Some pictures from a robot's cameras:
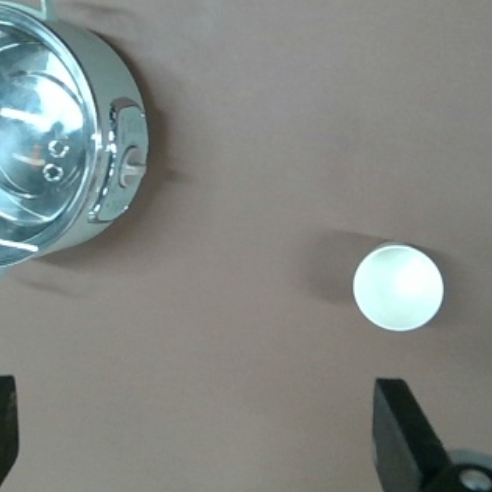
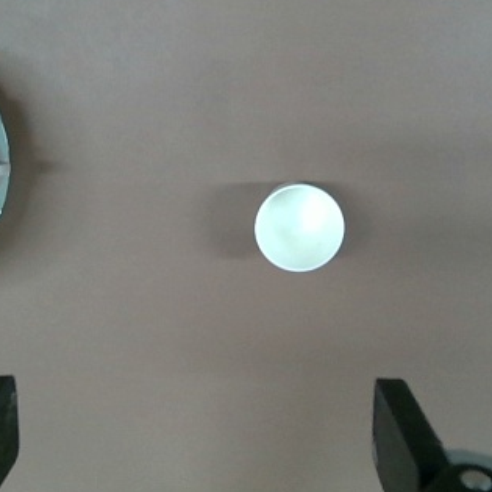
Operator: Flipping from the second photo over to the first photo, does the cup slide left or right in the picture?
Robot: right
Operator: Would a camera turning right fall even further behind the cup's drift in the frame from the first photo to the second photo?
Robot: yes
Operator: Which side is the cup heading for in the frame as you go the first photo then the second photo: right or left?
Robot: left
